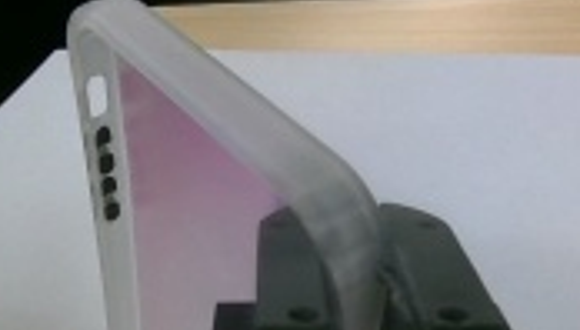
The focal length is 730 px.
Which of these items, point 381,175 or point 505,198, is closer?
point 505,198

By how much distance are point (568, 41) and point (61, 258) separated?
0.33m

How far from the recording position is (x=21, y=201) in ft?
1.58

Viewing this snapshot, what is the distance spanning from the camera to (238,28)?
607 mm

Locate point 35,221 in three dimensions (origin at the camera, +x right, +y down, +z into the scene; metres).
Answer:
(-0.162, 0.036, 0.458)

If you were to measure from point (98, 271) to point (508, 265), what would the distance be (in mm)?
219

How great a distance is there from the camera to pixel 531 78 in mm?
400

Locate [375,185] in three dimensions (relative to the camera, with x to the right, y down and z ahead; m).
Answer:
(0.044, 0.011, 0.380)

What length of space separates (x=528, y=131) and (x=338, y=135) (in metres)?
0.10

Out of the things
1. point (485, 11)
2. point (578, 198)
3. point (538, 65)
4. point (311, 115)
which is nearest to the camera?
point (578, 198)

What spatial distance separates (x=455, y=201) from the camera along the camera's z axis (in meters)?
0.35

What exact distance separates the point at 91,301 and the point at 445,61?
246 mm

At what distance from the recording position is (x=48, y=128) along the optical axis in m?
0.54

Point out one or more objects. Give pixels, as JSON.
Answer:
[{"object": "case", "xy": [195, 205]}]

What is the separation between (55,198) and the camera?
18.49 inches

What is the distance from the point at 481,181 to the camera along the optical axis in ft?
1.16

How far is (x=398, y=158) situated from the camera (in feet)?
1.27

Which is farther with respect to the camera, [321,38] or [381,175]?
[321,38]
